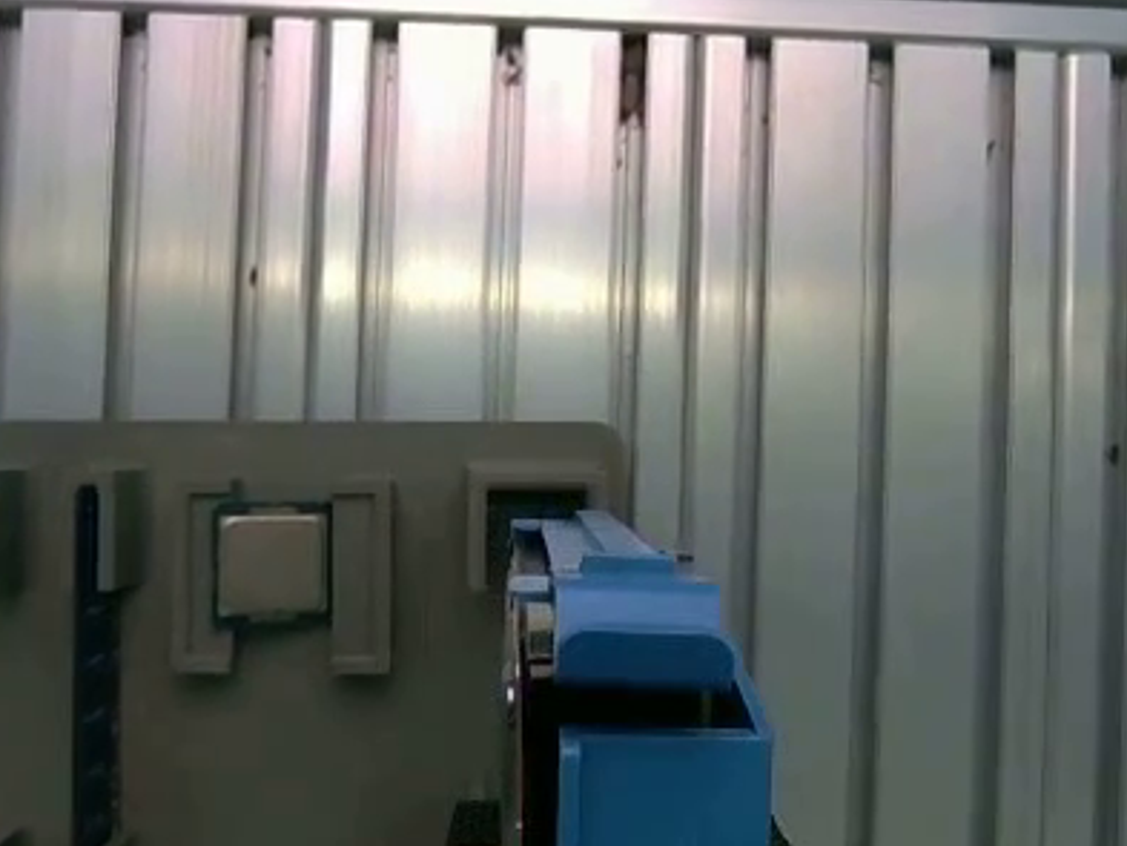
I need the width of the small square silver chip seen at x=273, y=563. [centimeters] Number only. 3.2
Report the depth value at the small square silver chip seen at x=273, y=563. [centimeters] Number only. 34.0
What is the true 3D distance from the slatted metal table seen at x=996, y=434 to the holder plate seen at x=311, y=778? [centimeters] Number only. 24.3
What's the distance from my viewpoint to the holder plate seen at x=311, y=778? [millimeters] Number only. 347
